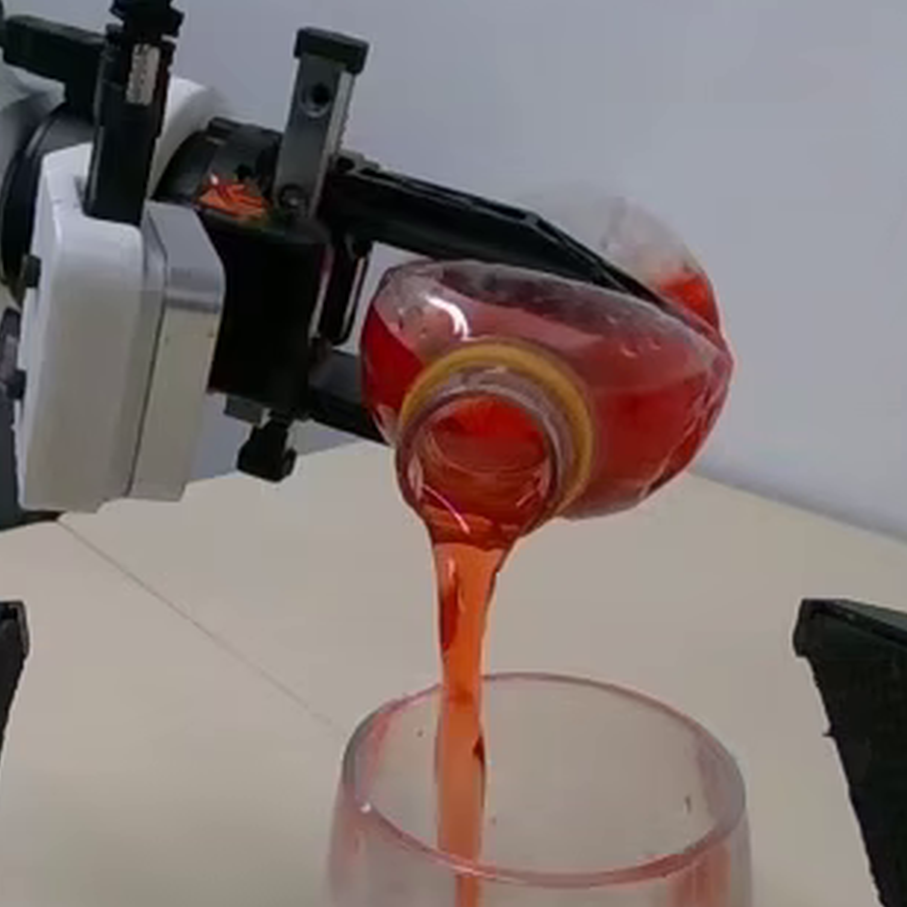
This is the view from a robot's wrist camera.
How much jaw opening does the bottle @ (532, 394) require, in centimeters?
Something like 4.1 centimeters.
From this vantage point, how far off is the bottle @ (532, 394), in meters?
Roughly 0.184 meters.
